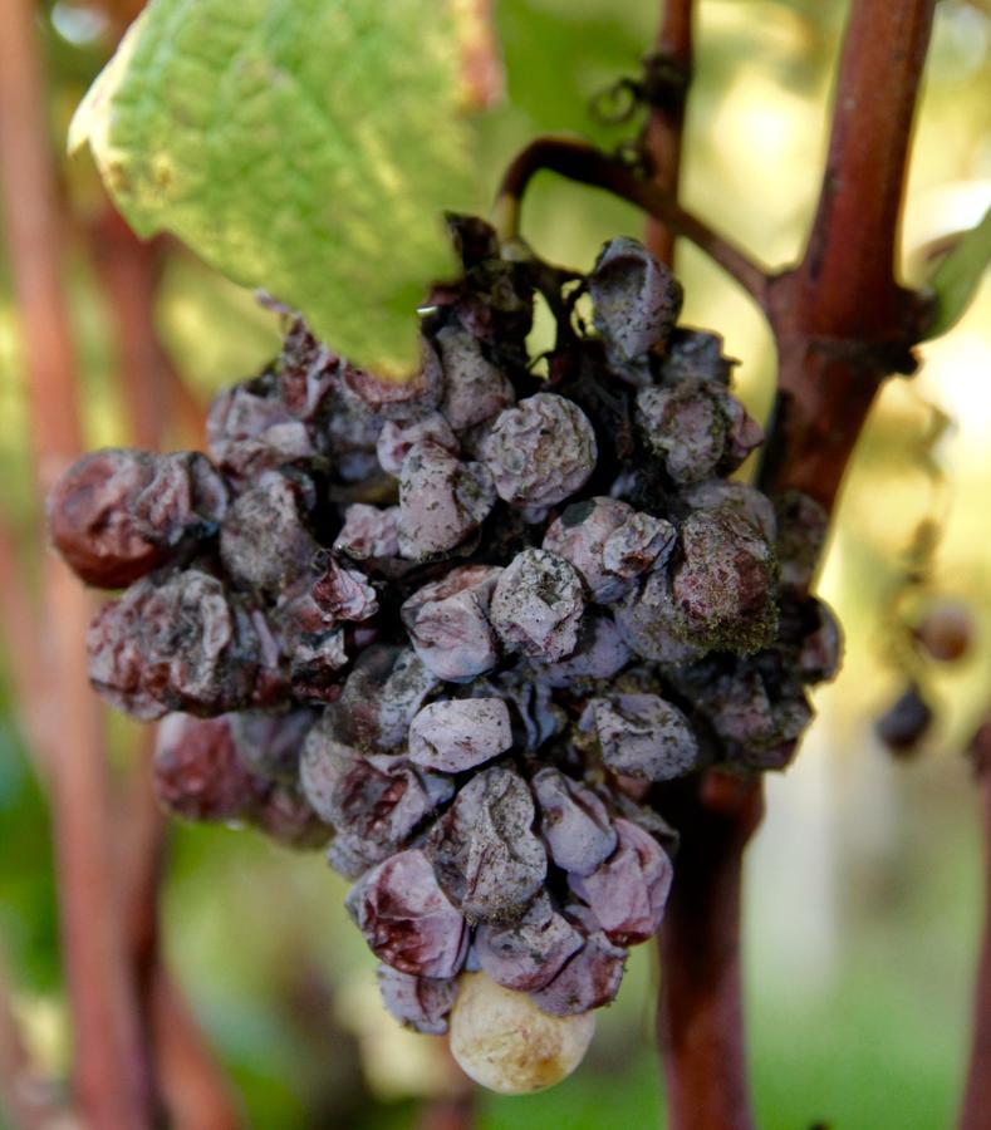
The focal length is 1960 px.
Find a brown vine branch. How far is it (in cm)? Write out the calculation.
Location: (624, 188)
Opposite edges: (516, 158), (765, 274)
Span in the image = √((765 − 516)² + (274 − 158)²) = 275 px
Actual span ≈ 2.7 cm
Distance = focal length × actual span / span in the image = 1960 × 2.7 / 275 = 19.2 cm
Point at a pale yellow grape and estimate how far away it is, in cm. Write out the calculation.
Location: (514, 1038)
Opposite edges: (451, 1016), (580, 1061)
Span in the image = √((580 − 451)² + (1061 − 1016)²) = 137 px
Actual span ≈ 1.2 cm
Distance = focal length × actual span / span in the image = 1960 × 1.2 / 137 = 17.2 cm
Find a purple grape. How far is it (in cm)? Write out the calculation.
Location: (132, 511)
Opposite edges: (52, 539), (222, 481)
Span in the image = √((222 − 52)² + (539 − 481)²) = 180 px
Actual span ≈ 1.7 cm
Distance = focal length × actual span / span in the image = 1960 × 1.7 / 180 = 18.5 cm
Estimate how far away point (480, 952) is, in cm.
17.1
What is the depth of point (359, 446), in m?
0.180
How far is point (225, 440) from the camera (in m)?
0.185
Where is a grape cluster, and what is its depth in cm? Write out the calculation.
Location: (465, 620)
Opposite edges: (132, 715), (817, 507)
Span in the image = √((817 − 132)² + (715 − 507)²) = 716 px
Actual span ≈ 6.3 cm
Distance = focal length × actual span / span in the image = 1960 × 6.3 / 716 = 17.2 cm
